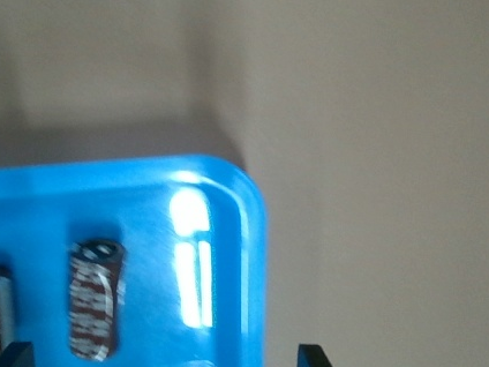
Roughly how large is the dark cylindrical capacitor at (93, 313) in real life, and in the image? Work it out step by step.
Real span ~ 6.5 cm
Edge pixels: (91, 359), (98, 239)
Span in the image = sqrt((98 - 91)**2 + (359 - 239)**2) = 120 px
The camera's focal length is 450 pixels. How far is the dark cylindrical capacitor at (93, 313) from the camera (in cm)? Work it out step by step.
Depth = focal length * real span / span in the image = 450 * 6.5 / 120 = 24.4 cm
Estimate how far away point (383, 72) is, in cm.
23.7
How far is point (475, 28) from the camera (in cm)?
23.5
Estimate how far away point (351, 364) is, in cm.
30.8
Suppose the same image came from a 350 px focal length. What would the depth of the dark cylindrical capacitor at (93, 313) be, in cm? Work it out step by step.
Depth = focal length * real span / span in the image = 350 * 6.5 / 120 = 19.0 cm
